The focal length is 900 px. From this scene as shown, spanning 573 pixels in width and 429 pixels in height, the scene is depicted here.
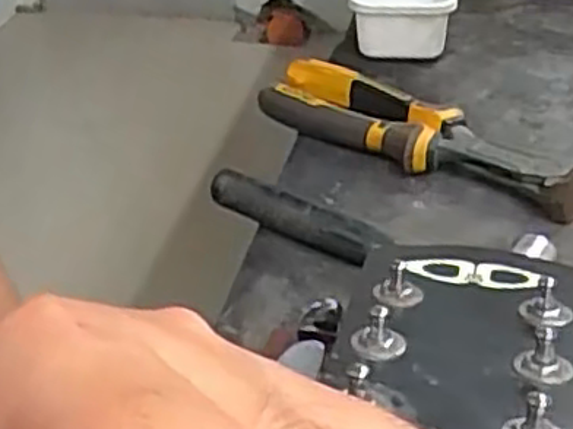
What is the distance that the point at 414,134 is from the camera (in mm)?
511

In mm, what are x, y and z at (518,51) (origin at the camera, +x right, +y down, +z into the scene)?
(166, -117, 643)

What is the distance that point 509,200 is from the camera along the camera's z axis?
1.599 ft

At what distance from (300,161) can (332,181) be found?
0.032 metres

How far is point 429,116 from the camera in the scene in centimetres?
52.4

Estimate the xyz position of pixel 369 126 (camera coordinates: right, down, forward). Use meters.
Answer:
(0.048, -0.052, 0.526)

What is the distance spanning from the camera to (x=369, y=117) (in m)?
0.528

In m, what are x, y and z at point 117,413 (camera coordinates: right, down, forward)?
(-0.021, 0.025, 0.117)

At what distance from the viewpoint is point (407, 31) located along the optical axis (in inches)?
24.16

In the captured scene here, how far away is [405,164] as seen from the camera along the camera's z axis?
51.1 centimetres

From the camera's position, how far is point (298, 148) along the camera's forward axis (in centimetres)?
55.4

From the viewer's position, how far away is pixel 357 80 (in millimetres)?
561

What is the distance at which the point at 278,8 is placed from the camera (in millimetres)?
2574

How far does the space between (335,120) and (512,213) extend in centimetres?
12.0

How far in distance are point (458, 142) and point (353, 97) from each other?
8.5 cm
